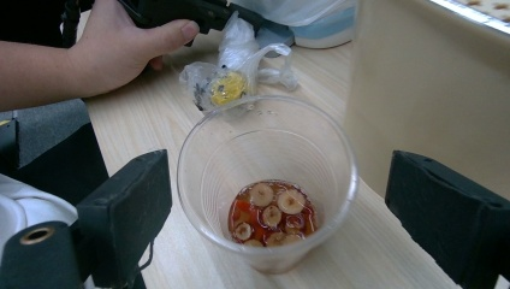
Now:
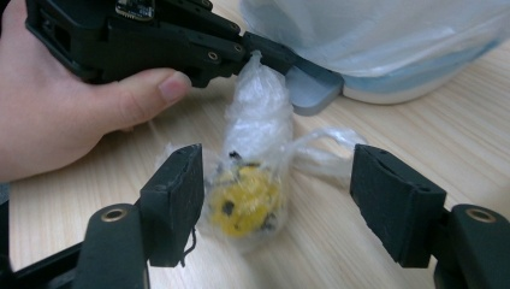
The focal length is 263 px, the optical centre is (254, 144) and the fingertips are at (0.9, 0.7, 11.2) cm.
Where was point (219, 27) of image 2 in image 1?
out of view
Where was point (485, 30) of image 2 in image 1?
out of view
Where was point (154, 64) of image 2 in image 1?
[179, 16]
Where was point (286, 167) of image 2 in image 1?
[253, 73]
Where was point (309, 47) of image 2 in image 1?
[269, 12]
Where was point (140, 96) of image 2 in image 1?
[172, 34]
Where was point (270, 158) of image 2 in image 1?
[243, 68]
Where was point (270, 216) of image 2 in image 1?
[242, 93]
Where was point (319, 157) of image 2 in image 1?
[274, 72]
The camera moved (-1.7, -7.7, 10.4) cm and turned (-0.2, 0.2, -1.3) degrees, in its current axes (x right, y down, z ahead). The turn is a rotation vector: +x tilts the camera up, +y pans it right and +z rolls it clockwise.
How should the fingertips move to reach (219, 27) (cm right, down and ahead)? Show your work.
In image 1: out of view, so can't triangulate
Depth ≈ 15.4 cm
Right of the camera = (x - centre x) * depth / focal length = (219 - 254) * 15.4 / 263 = -2.0 cm
Down from the camera = (y - centre y) * depth / focal length = (27 - 144) * 15.4 / 263 = -6.9 cm
Offset = (right, down, depth) - fingertips = (-2.0, -6.9, 15.4) - (0.9, 0.7, 11.2) = (-2.9, -7.6, 4.2) cm
Between the fingers? no
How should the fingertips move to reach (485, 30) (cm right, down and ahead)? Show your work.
In image 1: out of view, so can't triangulate
Depth ≈ 12.2 cm
Right of the camera = (x - centre x) * depth / focal length = (485 - 254) * 12.2 / 263 = 10.7 cm
Down from the camera = (y - centre y) * depth / focal length = (30 - 144) * 12.2 / 263 = -5.3 cm
Offset = (right, down, depth) - fingertips = (10.7, -5.3, 12.2) - (0.9, 0.7, 11.2) = (9.8, -6.0, 1.0) cm
Between the fingers? no
